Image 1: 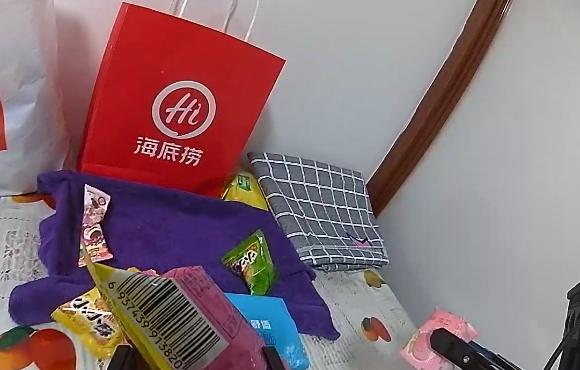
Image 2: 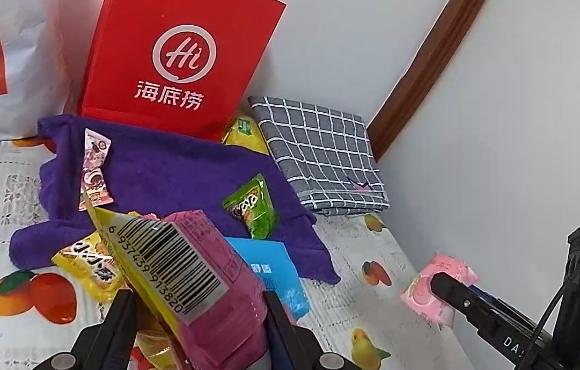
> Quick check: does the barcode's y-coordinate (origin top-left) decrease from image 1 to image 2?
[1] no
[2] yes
[2] yes
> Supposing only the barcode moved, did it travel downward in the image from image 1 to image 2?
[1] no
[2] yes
[1] no
